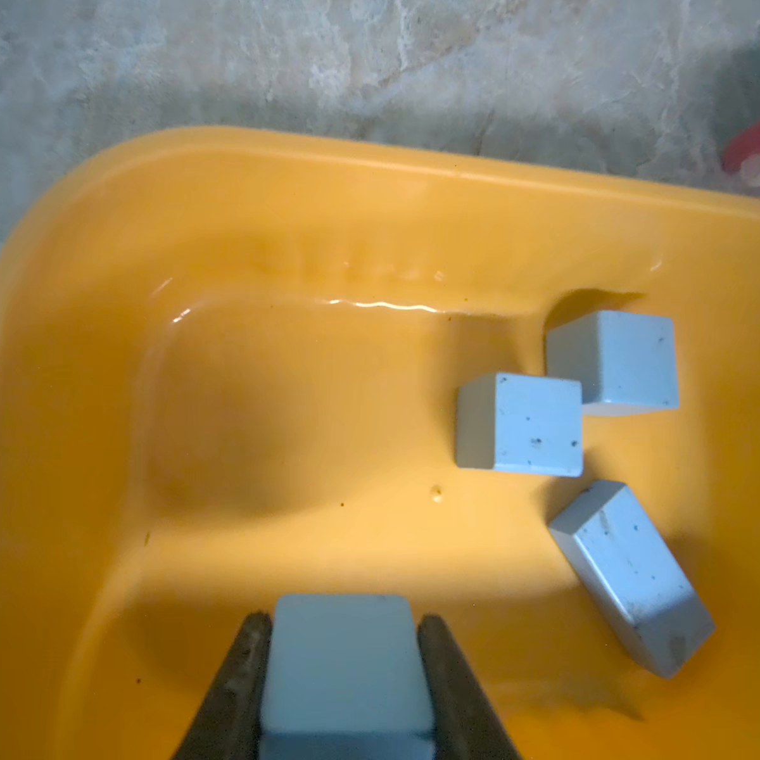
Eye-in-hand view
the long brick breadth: 31 mm
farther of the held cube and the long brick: the long brick
